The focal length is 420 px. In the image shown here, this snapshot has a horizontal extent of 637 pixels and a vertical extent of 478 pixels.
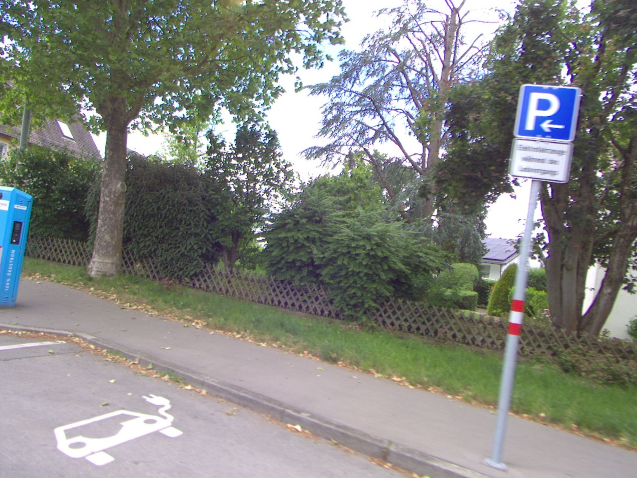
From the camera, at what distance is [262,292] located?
13139 millimetres

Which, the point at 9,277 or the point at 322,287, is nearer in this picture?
the point at 9,277

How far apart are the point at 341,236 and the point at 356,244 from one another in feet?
1.61

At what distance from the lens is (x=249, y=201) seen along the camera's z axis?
11651 millimetres

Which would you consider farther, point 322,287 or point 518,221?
point 518,221

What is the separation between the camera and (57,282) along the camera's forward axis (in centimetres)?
870

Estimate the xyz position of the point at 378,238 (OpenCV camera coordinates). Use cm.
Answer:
(135, -1, 962)

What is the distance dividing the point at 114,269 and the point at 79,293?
1241mm

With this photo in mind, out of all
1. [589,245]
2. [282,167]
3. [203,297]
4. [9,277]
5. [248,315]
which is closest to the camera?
[9,277]

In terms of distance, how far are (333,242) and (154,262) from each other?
507 centimetres

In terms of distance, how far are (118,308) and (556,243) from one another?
975cm

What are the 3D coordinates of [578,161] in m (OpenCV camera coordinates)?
(1.99, -0.57, 3.36)

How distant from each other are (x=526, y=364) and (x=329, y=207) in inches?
231

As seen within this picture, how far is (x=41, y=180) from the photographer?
39.1 feet

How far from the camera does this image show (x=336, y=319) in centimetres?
1017

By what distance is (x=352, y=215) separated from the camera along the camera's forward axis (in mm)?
11949

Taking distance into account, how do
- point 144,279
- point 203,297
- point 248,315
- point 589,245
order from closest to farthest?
point 248,315, point 203,297, point 589,245, point 144,279

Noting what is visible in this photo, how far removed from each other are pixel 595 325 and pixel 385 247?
16.0 ft

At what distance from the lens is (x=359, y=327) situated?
8.23 metres

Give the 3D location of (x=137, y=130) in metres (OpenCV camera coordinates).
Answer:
(-6.16, -3.55, 14.07)

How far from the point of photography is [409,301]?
1057cm

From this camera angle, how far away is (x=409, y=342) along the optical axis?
8.50 m

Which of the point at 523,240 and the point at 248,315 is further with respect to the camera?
the point at 523,240
